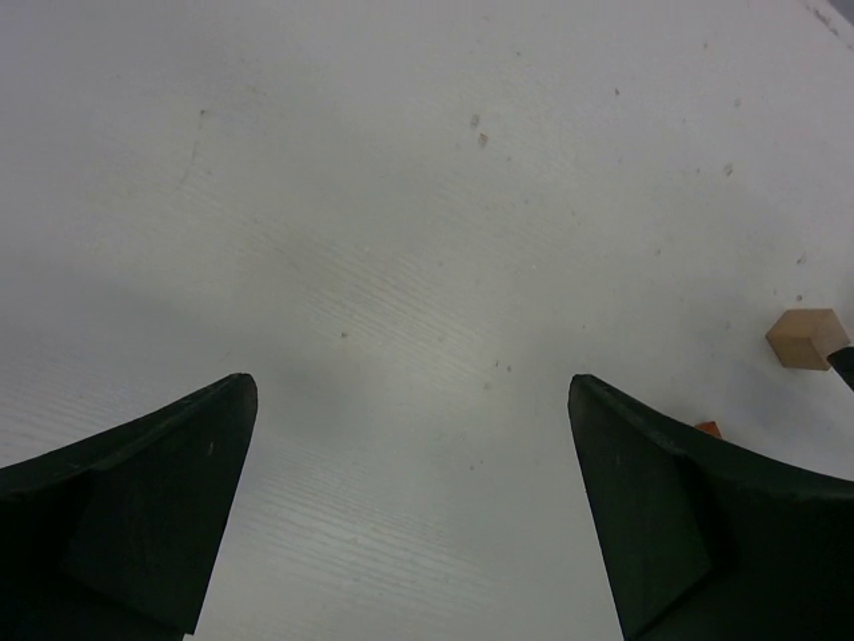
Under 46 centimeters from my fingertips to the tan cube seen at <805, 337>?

yes

